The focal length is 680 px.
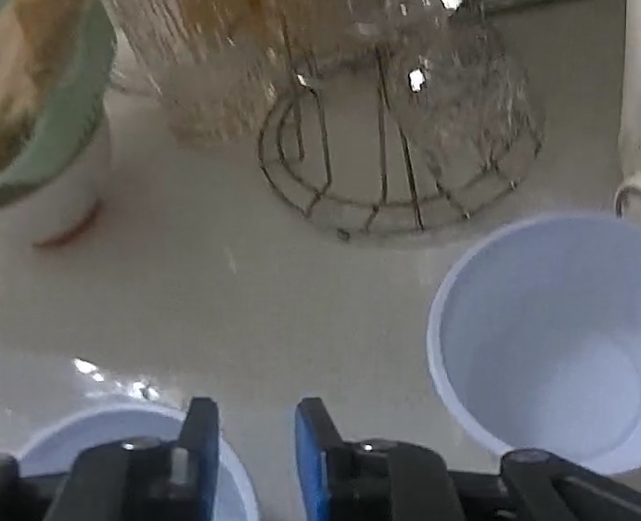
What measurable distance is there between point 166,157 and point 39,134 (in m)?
0.141

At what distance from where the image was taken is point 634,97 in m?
0.301

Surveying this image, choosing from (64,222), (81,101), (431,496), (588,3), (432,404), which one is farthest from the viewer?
(588,3)

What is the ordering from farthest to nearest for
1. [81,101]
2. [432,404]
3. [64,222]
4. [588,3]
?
[588,3]
[64,222]
[81,101]
[432,404]

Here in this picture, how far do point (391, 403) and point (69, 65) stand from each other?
221 mm

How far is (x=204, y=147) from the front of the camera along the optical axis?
1.442ft

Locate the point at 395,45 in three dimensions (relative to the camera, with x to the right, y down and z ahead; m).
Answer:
(0.035, -0.095, 0.292)

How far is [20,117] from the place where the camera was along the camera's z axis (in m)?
0.314

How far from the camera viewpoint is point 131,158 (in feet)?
1.478

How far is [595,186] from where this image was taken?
0.354 meters

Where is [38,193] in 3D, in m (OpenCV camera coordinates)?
(-0.148, -0.036, 0.339)

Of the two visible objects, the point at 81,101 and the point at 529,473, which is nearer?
the point at 529,473

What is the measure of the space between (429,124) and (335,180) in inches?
3.72

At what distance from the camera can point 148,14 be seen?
0.383 metres

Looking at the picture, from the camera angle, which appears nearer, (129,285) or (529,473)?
(529,473)

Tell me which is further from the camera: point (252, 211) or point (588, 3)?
point (588, 3)

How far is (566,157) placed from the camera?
0.370 m

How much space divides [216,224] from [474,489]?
1.043 ft

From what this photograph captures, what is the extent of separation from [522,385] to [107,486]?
0.244 metres

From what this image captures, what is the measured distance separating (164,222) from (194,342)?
0.304 feet

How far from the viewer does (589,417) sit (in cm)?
27.4

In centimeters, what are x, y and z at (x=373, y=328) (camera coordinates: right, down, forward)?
(2.6, 3.2, 32.7)

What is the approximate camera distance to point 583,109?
15.46 inches
